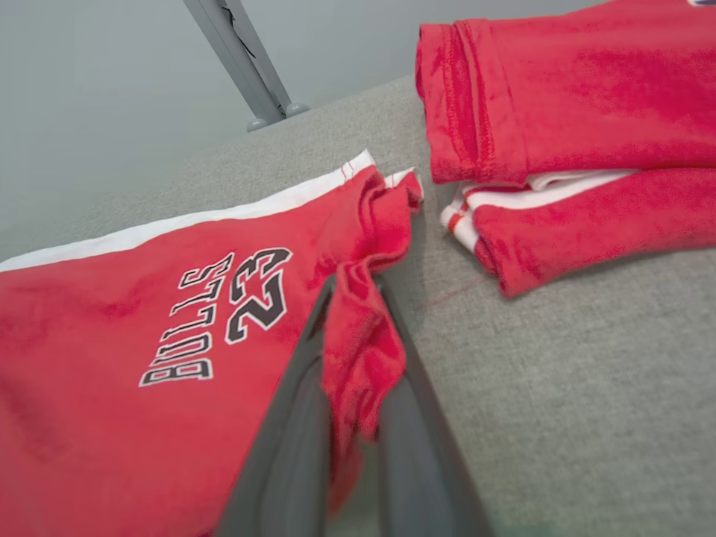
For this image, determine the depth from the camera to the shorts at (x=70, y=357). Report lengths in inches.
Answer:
Somewhere near 6.2 in.
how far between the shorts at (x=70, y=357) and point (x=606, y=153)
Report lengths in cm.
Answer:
roughly 22.9 cm
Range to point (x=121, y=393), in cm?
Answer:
Roughly 13.7 cm from the viewpoint.
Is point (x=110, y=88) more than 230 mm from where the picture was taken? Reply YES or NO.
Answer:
YES
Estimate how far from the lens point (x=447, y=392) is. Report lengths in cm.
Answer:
That's 11.6 cm.
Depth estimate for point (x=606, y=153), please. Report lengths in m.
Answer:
0.126 m from the camera.
